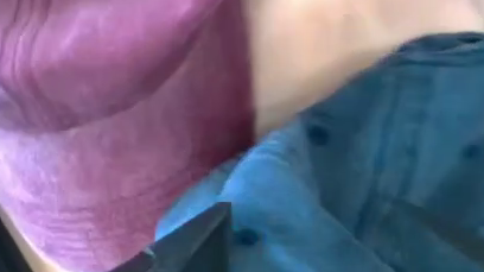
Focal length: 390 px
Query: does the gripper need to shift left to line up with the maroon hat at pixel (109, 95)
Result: Yes.
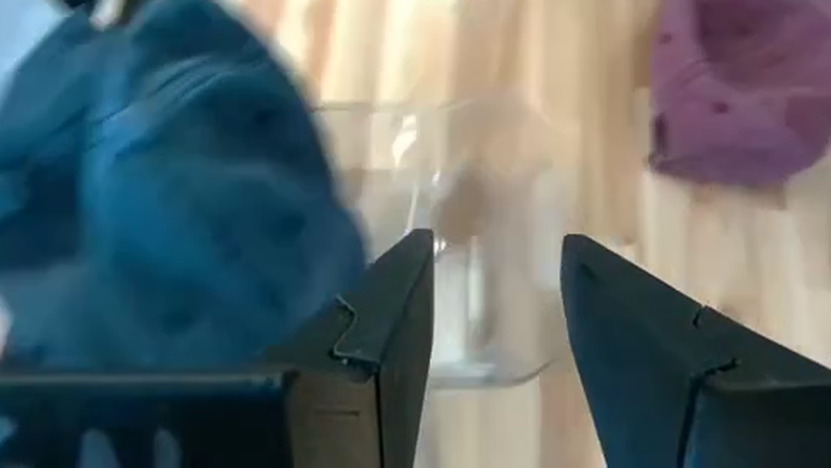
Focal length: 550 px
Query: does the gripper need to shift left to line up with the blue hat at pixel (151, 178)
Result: Yes.
